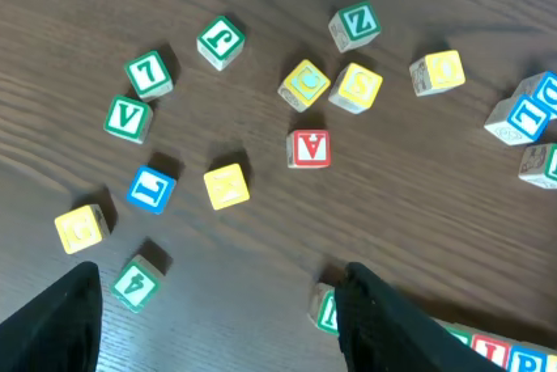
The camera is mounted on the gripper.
Does the blue cube @ column 151, row 190 measure over 0.77 inches across? (Y/N)
Y
is the yellow-edged cube @ column 438, row 76 down or up from the blue cube @ column 151, row 190 in the frame
up
Getting the yellow-edged cube @ column 438, row 76 to the yellow-topped cube @ column 226, row 184 means moving it which way on screen, right or left?
left
Is the yellow-topped cube @ column 226, row 184 too wide for a 0.7 inches grip? (Y/N)
Y
